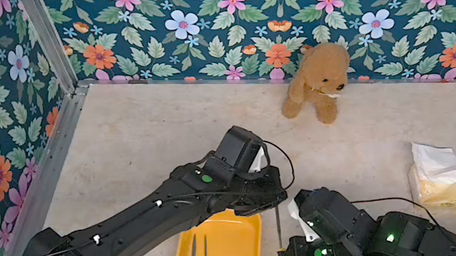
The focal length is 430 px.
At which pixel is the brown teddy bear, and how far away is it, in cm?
(320, 79), 101.8 cm
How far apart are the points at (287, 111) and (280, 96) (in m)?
0.076
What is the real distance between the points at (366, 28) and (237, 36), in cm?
34.2
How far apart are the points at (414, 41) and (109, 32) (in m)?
0.815
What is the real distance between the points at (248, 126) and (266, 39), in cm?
24.0
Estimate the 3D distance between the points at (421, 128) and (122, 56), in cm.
82.8
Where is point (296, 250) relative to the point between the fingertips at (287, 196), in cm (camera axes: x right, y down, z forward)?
0.0, 5.5, -17.2
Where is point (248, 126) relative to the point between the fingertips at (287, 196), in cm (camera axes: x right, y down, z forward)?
-8.0, -13.2, 29.8
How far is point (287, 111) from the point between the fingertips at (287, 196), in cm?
34.6
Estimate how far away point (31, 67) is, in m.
1.089
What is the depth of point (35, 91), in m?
1.103
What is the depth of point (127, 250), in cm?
49.9
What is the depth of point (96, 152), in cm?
109.5
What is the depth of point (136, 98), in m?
1.204
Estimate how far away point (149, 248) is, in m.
0.544
